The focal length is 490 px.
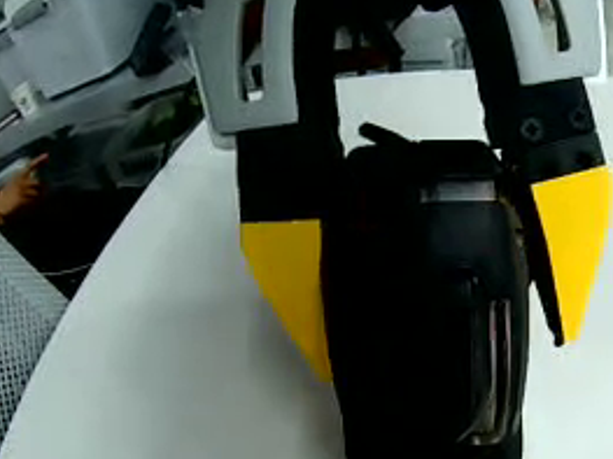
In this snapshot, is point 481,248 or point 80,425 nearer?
point 481,248

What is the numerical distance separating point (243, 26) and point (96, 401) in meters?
0.159

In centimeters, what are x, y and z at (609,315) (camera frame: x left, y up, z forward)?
(-11.5, -3.0, 16.1)

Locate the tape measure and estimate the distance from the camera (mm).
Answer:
[430,359], 91 mm

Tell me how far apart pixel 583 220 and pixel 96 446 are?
7.34 inches

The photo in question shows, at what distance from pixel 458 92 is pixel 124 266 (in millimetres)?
297

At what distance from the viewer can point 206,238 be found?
0.266m

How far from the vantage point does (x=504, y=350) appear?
0.086 m

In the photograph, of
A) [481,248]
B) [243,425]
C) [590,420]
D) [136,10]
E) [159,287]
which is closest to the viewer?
[481,248]

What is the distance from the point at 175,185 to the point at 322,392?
214mm

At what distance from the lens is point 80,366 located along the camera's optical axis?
0.211 meters

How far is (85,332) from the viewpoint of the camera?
0.230 metres

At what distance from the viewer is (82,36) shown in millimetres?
1047

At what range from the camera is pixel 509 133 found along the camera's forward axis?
0.339ft

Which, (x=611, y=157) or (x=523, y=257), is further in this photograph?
(x=611, y=157)

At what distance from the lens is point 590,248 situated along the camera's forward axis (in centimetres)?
10.2

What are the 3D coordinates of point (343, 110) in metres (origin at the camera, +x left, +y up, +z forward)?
(-0.027, 0.100, 0.405)

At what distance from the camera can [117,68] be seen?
1.158 m
